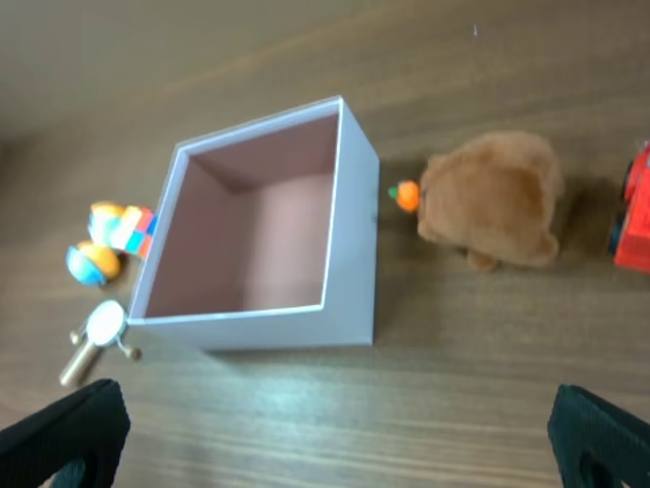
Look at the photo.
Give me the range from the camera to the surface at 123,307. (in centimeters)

52.9 cm.

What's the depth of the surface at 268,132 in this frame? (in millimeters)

420 mm.

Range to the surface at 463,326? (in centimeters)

33.7 cm.

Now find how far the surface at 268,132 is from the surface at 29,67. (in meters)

0.596 m.

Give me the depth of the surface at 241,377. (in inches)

16.1 in.

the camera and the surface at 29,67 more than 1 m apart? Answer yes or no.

No.

